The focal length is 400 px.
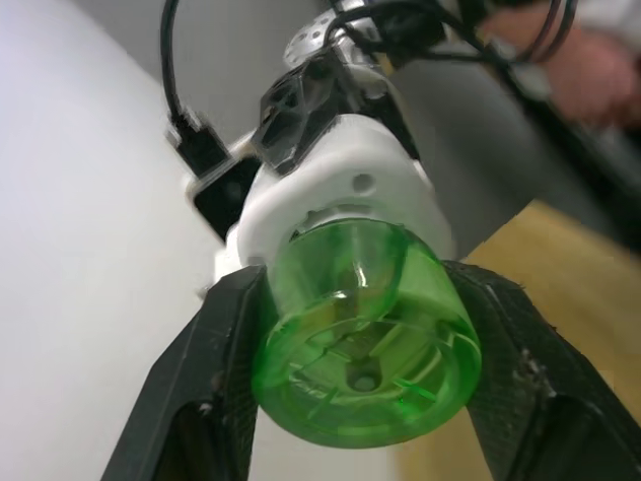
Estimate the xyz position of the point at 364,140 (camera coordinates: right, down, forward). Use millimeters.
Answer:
(11, -25, 102)

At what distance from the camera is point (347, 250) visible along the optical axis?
88 mm

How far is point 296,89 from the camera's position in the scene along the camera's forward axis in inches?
5.10

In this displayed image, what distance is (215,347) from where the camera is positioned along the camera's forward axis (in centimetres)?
6.5

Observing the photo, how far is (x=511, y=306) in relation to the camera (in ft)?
0.23

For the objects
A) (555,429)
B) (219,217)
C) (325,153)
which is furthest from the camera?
(219,217)

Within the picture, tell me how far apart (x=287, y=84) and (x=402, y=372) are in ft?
0.34

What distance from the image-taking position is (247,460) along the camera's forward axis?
7.7cm

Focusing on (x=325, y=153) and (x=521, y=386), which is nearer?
(x=521, y=386)

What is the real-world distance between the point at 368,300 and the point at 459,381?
0.03 metres

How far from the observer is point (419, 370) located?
77 mm

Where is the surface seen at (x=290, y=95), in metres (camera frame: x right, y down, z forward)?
(-0.010, -0.047, 0.130)

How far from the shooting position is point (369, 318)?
70 millimetres

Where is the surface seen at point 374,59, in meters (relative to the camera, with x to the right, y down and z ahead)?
(0.034, -0.113, 0.248)

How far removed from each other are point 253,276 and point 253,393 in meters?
0.02

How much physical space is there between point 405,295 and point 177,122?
0.14 m

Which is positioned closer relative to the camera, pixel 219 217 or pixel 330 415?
pixel 330 415

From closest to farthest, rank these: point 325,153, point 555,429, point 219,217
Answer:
point 555,429 → point 325,153 → point 219,217

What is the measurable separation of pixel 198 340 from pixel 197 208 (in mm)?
132

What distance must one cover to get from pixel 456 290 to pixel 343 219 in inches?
1.18

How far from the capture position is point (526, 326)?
0.07 m

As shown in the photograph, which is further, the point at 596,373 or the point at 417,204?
the point at 417,204

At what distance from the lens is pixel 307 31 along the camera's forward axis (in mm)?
260
